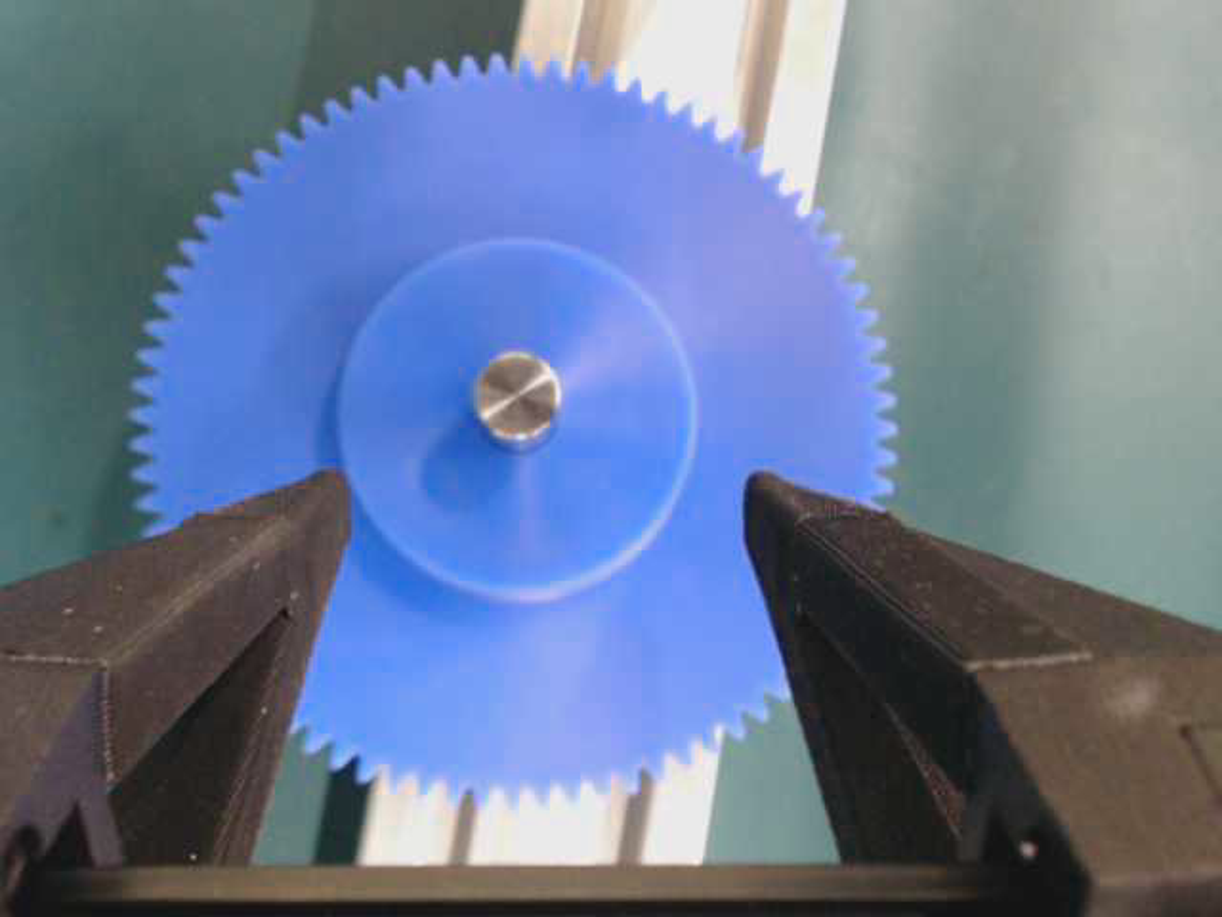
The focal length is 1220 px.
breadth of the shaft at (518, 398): 1.0 centimetres
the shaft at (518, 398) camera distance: 14.4 centimetres
